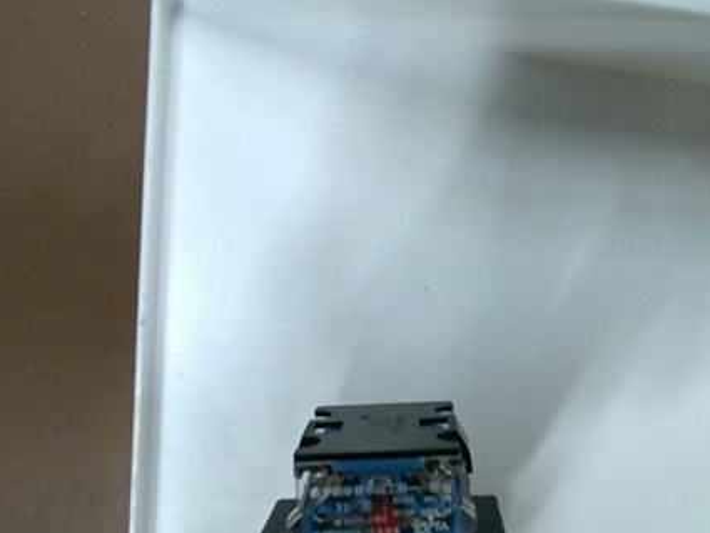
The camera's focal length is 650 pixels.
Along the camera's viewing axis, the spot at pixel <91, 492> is 427mm out.
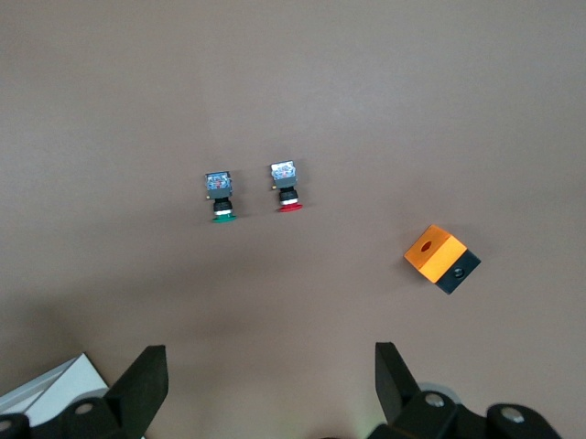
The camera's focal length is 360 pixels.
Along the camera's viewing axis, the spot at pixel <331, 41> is 529mm out.
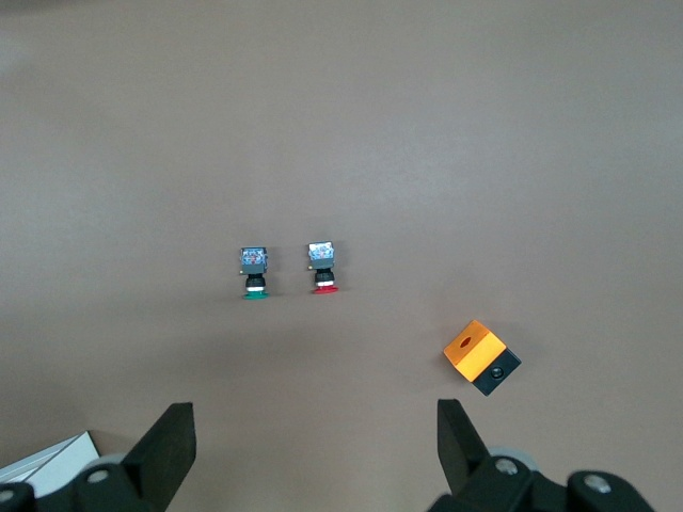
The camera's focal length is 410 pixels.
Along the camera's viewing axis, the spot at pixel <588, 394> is 666mm out.
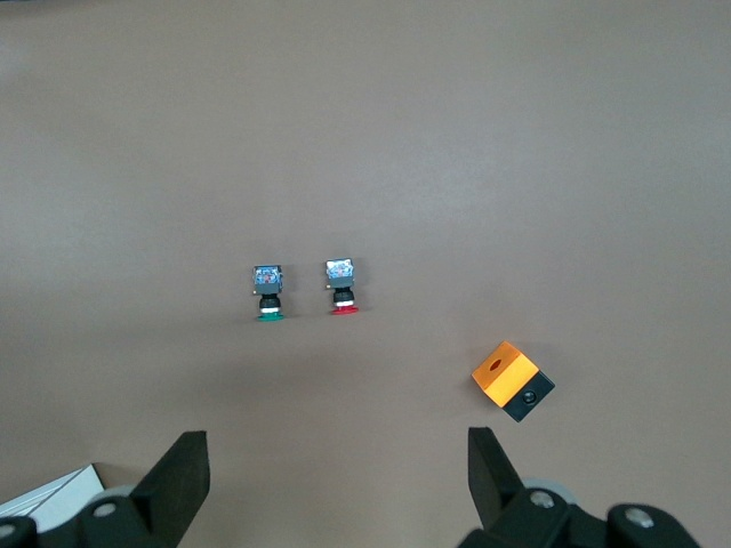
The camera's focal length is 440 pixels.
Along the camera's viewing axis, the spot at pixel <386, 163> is 631mm out.
